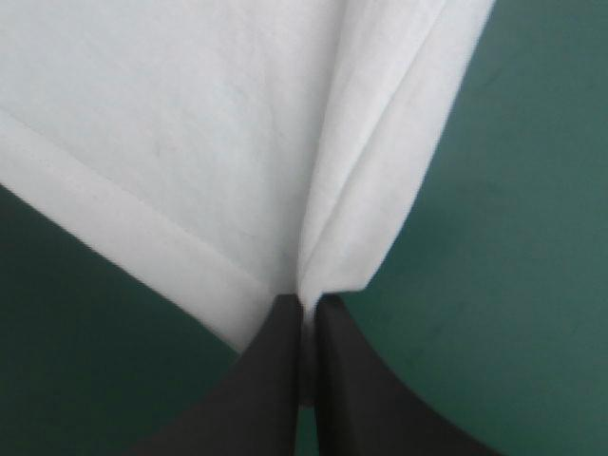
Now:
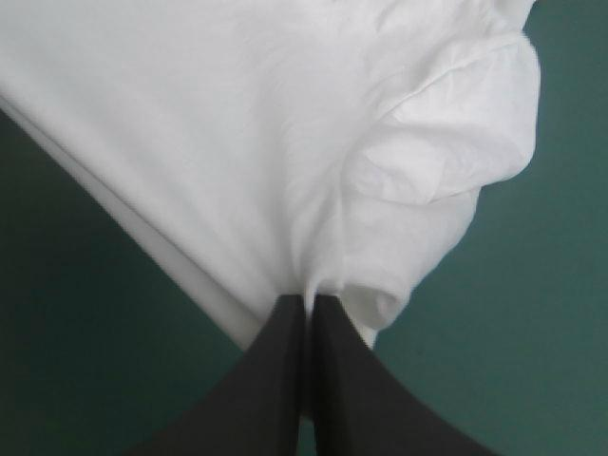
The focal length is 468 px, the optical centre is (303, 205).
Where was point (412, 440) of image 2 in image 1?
on the gripper
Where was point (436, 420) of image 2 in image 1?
on the gripper
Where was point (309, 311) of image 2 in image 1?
on the gripper
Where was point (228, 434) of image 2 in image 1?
on the gripper
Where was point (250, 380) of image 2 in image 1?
on the gripper
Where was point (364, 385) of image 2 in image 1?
on the gripper
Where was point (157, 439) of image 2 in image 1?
on the gripper
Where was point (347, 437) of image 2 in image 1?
on the gripper
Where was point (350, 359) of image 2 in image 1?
on the gripper
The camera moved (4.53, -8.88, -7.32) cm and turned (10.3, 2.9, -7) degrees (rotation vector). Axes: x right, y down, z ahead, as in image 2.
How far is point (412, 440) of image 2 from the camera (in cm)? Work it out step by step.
Match in image 1: it moves with the camera, so can't triangulate
Depth ≈ 6.3 cm
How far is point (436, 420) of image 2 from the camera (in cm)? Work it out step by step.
Match in image 1: it moves with the camera, so can't triangulate
Depth ≈ 6.8 cm
